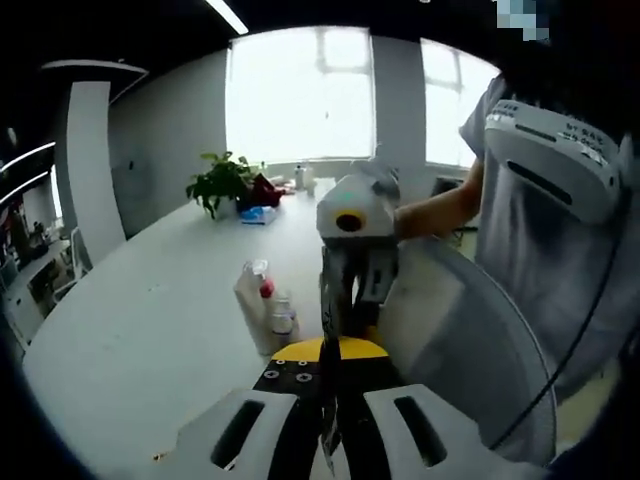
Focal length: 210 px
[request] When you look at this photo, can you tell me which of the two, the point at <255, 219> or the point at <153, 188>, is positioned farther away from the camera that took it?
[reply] The point at <153, 188> is the farther one.
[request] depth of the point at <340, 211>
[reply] Depth: 0.18 m.
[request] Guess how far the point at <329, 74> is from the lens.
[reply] Looks like 1.93 m.
